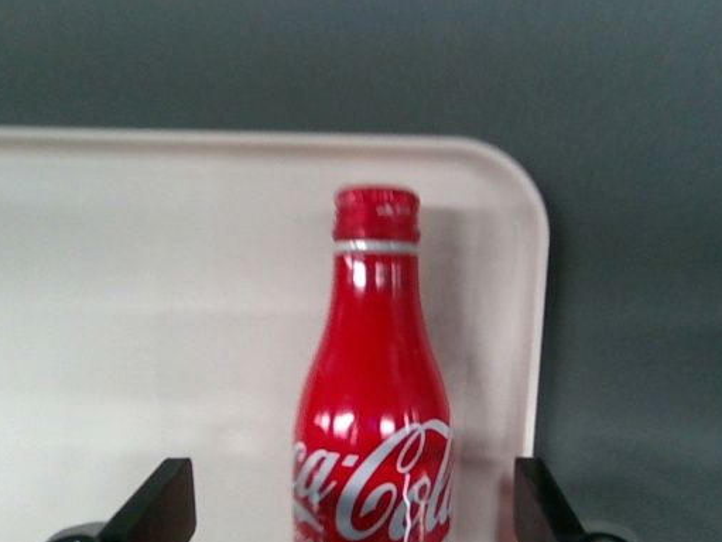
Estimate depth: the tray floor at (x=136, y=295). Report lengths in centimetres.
23.1 cm
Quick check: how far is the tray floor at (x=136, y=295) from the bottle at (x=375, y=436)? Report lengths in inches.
5.0 in
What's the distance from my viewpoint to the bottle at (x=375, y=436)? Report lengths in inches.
6.3 in
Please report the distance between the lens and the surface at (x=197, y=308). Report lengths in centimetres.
22.6 cm
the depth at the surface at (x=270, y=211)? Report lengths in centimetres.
22.1 cm
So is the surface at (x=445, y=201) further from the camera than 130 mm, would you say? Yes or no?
yes
